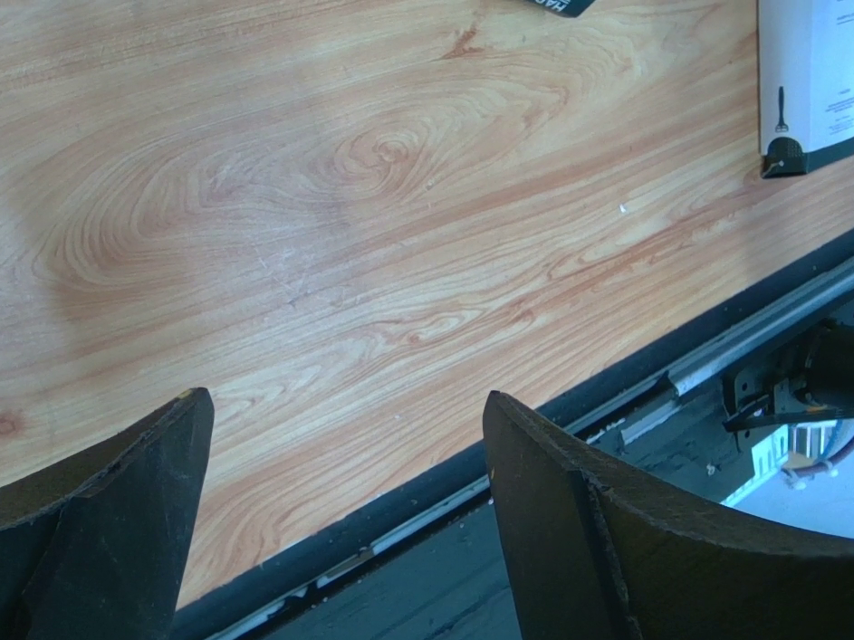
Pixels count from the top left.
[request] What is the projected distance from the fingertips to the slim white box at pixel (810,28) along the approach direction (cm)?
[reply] 27.4
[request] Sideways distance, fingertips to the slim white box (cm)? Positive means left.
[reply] -26.7
